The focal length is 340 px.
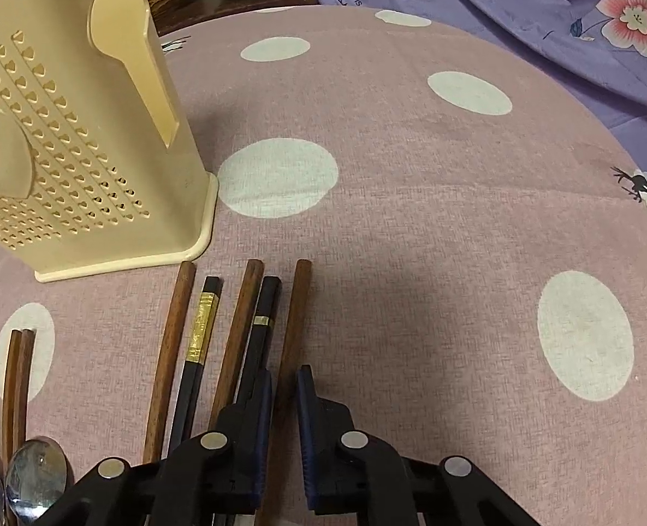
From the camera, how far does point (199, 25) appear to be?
389mm

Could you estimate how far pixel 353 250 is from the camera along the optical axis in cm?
15.7

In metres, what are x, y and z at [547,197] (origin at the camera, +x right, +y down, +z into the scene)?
(0.138, -0.042, 0.170)

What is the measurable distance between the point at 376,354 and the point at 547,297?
92 mm

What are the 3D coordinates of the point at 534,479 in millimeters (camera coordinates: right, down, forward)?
(91, 85, 96)

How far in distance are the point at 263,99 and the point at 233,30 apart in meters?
0.22

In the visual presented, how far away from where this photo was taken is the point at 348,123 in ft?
0.69

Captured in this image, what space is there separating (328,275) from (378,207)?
0.05 m

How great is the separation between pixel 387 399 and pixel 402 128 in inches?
6.50

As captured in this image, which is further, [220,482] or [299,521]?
[299,521]

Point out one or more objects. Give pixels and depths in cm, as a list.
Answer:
- holder (57, 152): 8.9 cm

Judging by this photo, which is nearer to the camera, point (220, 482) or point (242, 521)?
point (220, 482)

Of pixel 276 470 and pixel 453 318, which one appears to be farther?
pixel 453 318

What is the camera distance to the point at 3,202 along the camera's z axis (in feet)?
0.33

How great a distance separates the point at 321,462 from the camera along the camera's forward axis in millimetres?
68

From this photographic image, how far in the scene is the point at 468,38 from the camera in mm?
302

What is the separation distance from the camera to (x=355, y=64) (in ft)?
0.85

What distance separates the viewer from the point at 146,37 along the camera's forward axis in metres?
0.10
